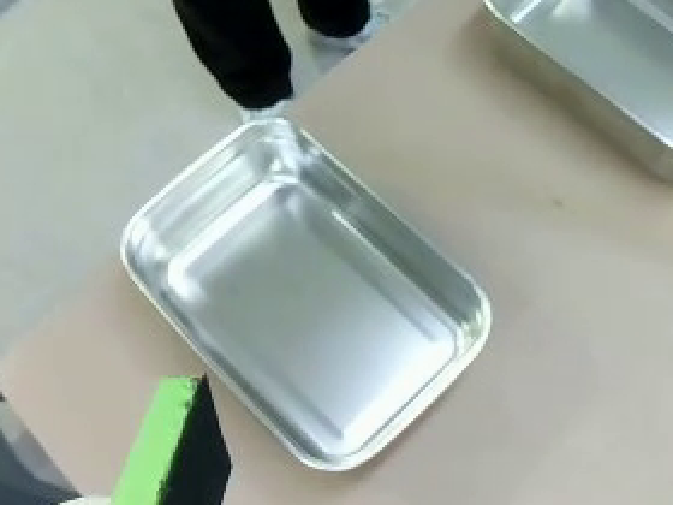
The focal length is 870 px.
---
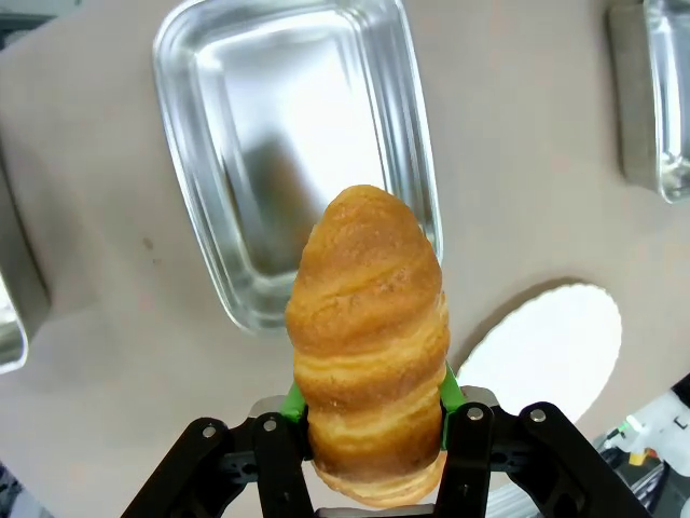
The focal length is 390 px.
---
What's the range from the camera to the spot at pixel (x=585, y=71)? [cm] about 25 cm
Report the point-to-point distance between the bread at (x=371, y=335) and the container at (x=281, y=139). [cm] about 16 cm
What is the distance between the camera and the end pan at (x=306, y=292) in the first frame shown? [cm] about 51 cm
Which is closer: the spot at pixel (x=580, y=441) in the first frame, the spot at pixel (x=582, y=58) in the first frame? the spot at pixel (x=580, y=441) in the first frame
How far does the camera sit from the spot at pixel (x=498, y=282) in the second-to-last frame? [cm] about 50 cm
